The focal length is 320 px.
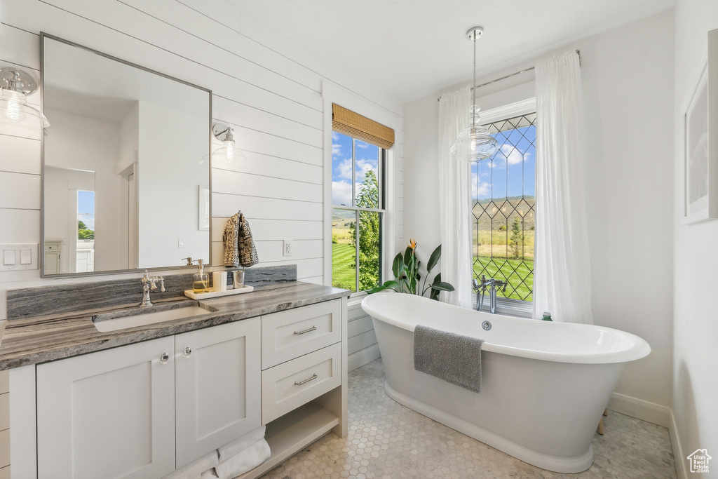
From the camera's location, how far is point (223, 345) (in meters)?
1.38

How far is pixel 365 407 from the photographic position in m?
2.25

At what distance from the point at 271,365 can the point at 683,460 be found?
205cm

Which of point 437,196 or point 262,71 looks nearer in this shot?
point 262,71

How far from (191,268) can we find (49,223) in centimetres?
63

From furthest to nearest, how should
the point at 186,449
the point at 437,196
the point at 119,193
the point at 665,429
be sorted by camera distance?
1. the point at 437,196
2. the point at 665,429
3. the point at 119,193
4. the point at 186,449

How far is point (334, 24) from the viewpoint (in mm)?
2150

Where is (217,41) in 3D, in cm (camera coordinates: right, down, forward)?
(-86, -120, 192)

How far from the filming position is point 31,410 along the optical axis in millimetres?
943

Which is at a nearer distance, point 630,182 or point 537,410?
point 537,410

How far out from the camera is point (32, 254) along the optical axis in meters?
1.36

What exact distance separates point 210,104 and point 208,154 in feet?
0.98

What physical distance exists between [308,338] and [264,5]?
2033 mm

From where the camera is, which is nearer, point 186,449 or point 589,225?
point 186,449

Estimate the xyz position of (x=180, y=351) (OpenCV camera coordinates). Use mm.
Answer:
(-702, 441, 1248)

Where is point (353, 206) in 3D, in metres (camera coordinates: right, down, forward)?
(-0.06, -0.32, 3.04)

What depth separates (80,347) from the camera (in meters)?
1.02

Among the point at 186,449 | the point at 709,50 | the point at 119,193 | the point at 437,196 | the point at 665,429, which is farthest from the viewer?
the point at 437,196

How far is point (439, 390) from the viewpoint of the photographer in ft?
6.78

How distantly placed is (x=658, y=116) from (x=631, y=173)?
0.37 metres

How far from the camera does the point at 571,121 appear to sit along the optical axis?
227cm

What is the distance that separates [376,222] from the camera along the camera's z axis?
3312 millimetres

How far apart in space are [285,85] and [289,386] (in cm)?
198
